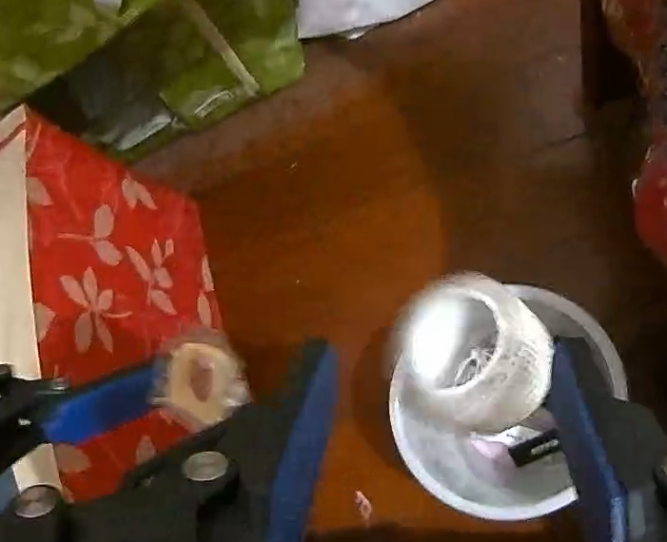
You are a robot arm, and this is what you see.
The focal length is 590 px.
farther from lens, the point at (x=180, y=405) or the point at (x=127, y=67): The point at (x=127, y=67).
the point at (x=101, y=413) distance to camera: 7.3 inches.
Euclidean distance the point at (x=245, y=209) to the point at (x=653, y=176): 23.8 inches.
